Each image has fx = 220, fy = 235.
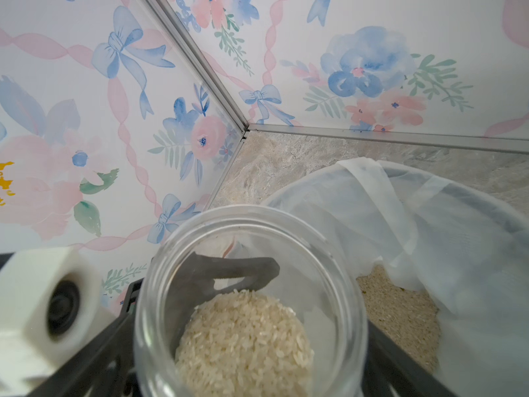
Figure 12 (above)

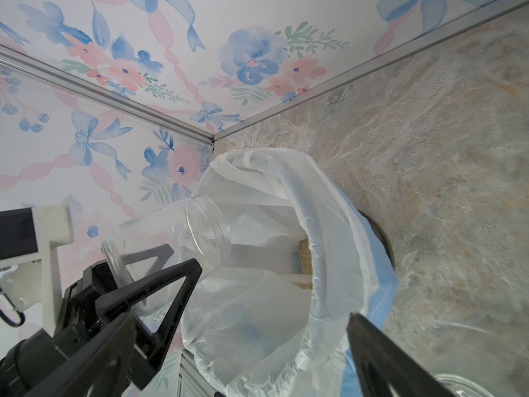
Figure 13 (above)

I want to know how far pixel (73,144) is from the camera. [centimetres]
about 56.0 cm
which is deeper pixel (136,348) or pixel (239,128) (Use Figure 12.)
pixel (239,128)
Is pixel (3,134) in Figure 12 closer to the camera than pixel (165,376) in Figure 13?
yes
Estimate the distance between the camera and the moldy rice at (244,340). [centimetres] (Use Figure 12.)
about 8.3 cm
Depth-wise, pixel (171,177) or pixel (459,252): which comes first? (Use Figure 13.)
pixel (459,252)
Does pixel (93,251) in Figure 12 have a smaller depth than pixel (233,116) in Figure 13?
yes
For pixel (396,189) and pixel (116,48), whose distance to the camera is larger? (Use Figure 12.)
pixel (116,48)
